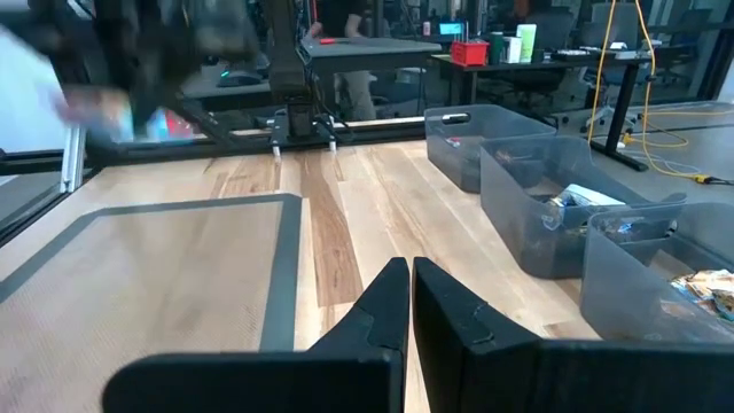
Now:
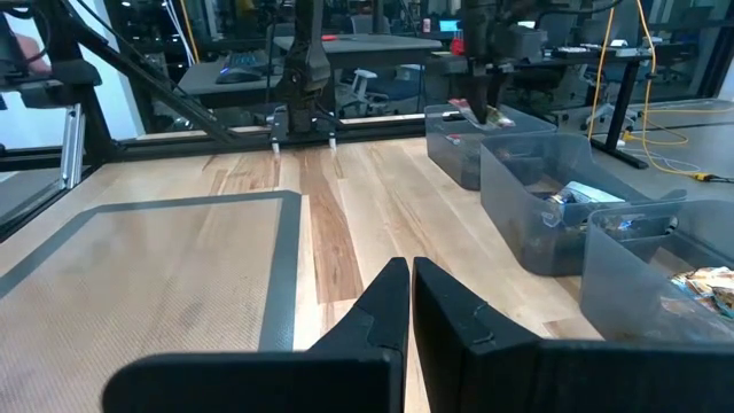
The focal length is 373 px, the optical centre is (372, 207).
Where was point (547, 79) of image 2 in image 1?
[547, 82]
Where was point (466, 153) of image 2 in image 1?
[466, 155]
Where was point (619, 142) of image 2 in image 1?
[619, 145]
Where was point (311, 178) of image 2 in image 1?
[311, 181]
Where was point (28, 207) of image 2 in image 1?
[28, 210]
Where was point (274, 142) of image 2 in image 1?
[275, 146]
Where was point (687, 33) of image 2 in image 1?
[687, 36]
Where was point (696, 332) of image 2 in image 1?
[696, 334]
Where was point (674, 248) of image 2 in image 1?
[674, 251]
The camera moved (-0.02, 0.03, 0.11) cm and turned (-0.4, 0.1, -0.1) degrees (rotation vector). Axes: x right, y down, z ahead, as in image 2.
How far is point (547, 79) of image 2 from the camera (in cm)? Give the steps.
Same point in image 1: (547, 82)
Lens distortion: small
With the camera's turn undone = (547, 82) rotated by (0.4, -0.1, 0.1) degrees = (547, 80)
Shift in y = 80 - 79 = 1 px, too small to triangulate
Depth by eye ≈ 306.3 cm
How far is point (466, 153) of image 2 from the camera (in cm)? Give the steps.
Same point in image 1: (466, 155)
Lens distortion: small
With the camera's turn undone = (466, 155) rotated by (0.4, -0.1, 0.1) degrees = (465, 153)
Shift in x = 465 - 466 = -1 px, too small to triangulate
Depth by eye ≈ 51.2 cm
